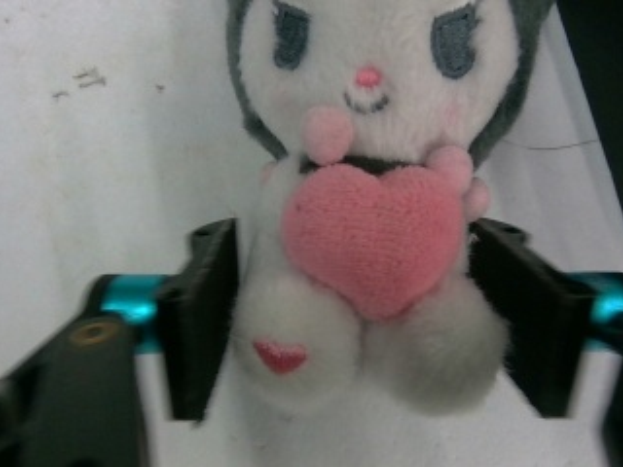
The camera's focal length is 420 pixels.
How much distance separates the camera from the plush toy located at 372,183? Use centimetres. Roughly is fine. 6 centimetres.
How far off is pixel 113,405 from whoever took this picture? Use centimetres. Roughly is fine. Roughly 5 centimetres from the viewpoint.
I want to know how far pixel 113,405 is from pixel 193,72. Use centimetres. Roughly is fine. That's roughly 10 centimetres.
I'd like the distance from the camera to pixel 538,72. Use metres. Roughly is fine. Maybe 0.12 metres.
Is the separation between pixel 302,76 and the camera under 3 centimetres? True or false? false
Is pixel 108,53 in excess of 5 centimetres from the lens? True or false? true
